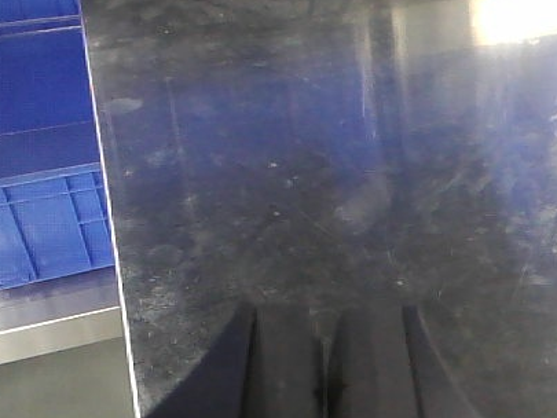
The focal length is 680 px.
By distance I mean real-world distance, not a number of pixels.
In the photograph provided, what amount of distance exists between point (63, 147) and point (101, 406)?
491 mm

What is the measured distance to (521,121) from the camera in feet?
1.363

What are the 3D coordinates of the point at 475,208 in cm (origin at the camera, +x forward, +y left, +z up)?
(36.3, -10.6, 0.0)

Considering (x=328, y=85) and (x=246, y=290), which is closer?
(x=246, y=290)

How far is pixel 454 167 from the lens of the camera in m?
0.388

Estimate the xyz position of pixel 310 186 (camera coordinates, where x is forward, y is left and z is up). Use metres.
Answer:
(0.373, -0.017, 0.012)

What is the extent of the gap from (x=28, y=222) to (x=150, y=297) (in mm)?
527

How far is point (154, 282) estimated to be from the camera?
0.326 metres

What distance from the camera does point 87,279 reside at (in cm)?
90.1

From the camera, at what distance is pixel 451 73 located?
454 millimetres

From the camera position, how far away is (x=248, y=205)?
0.364 m

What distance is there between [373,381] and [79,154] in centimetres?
101.9

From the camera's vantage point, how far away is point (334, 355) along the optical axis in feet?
0.327

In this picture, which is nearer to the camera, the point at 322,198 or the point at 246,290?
the point at 246,290

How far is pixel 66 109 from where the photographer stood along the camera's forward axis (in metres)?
1.092

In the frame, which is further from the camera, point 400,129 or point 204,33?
point 204,33

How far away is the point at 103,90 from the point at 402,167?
0.640 ft

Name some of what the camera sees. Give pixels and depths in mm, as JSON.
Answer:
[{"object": "table", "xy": [432, 150], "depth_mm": 399}]
